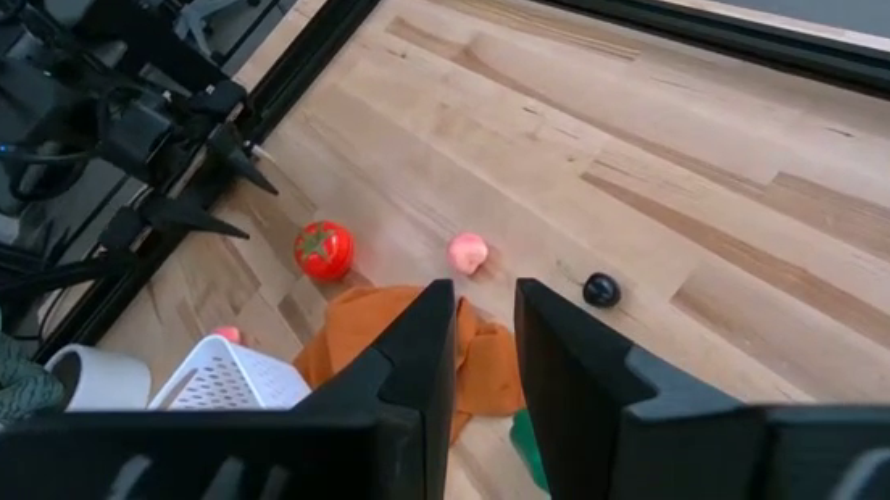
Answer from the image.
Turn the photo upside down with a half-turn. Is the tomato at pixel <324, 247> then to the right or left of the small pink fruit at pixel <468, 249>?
right
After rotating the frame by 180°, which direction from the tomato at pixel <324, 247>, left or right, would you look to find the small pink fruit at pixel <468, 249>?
left
